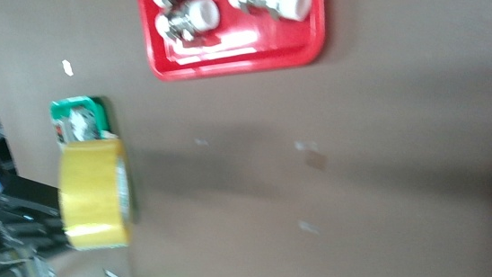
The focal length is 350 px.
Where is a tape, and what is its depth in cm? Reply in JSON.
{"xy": [108, 195], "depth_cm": 36.3}
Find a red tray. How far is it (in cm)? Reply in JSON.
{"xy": [247, 42], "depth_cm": 50.4}
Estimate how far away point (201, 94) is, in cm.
60.8
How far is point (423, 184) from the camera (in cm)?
40.9
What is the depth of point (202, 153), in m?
0.655
